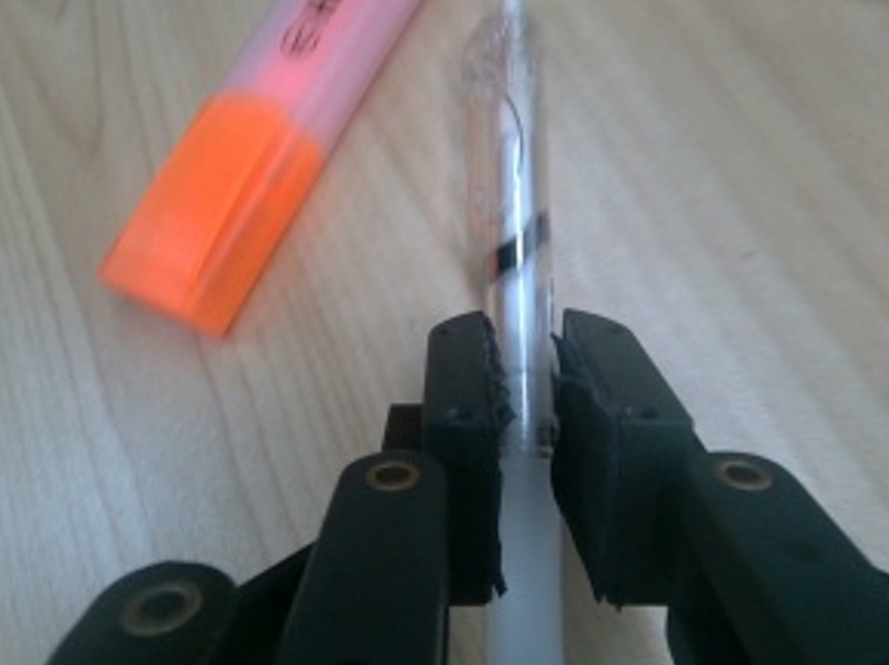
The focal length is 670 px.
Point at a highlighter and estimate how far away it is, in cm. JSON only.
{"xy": [263, 158], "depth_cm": 11.6}
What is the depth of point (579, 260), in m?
0.123
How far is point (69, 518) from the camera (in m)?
0.112
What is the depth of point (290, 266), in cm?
12.6
